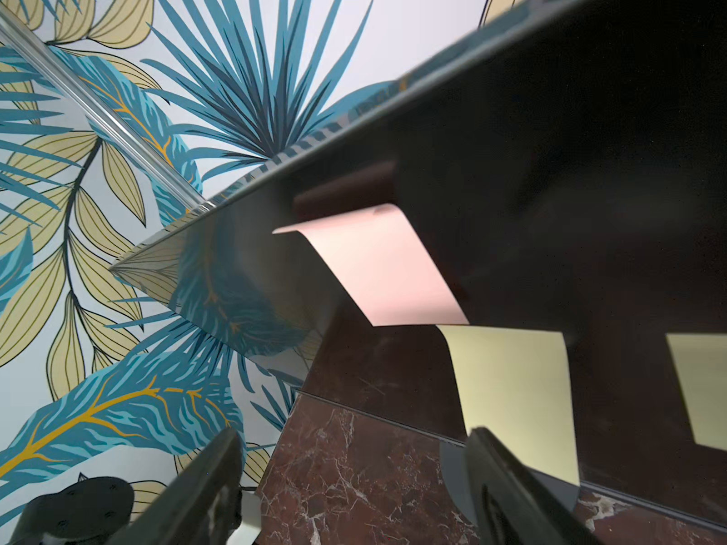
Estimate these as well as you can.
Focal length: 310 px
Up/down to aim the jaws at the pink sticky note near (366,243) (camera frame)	up
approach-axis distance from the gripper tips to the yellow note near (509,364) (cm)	4.4
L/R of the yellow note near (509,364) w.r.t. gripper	right
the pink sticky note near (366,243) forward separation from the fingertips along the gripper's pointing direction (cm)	4.8
